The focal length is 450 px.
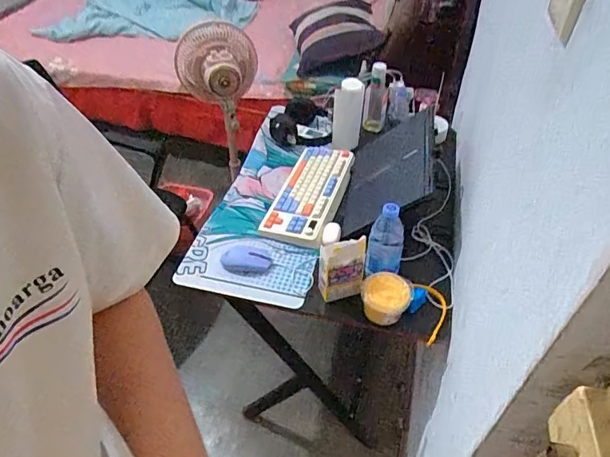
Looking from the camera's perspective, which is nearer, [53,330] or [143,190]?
[53,330]

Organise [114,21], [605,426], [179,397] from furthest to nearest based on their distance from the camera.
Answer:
[114,21], [179,397], [605,426]

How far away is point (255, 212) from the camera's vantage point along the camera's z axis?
113.8cm

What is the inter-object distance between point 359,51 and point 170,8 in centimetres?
92.9

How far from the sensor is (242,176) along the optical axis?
1244mm

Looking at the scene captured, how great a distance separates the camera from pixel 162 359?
422mm

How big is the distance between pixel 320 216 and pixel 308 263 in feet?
0.423

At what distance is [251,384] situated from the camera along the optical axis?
1.373 meters

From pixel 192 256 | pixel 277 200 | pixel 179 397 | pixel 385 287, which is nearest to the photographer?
pixel 179 397

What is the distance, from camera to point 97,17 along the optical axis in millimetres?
2265

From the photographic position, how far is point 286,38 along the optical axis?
6.728 ft

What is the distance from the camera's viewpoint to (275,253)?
1.049 metres

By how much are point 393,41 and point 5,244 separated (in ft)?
5.925

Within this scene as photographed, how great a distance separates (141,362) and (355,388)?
927 mm

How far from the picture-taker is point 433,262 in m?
1.040

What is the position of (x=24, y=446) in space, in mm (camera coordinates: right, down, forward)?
(-172, 133, 278)

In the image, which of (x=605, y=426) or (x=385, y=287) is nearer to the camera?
(x=605, y=426)

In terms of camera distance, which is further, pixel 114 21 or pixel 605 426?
pixel 114 21

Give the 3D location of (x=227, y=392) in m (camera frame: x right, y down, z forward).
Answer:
(-0.237, 0.505, 1.396)

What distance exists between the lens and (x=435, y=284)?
1035 millimetres

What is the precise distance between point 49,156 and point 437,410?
3.862 feet

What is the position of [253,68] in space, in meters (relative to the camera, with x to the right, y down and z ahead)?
(-0.160, -0.497, 1.406)

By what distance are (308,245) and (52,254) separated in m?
0.799
